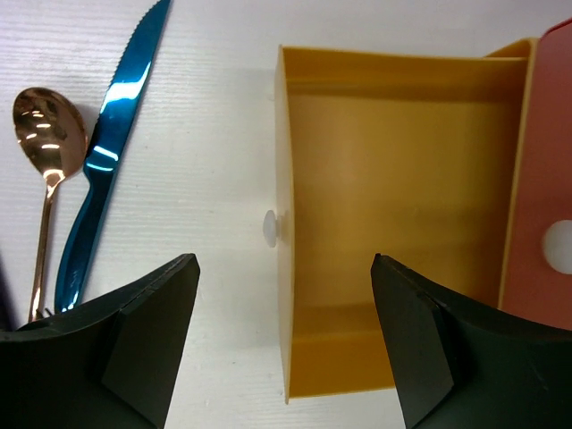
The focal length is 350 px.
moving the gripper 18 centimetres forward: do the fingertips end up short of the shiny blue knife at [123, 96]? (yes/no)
No
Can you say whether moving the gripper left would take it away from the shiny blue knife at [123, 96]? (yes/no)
No
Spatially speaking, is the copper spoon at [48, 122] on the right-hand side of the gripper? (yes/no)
No
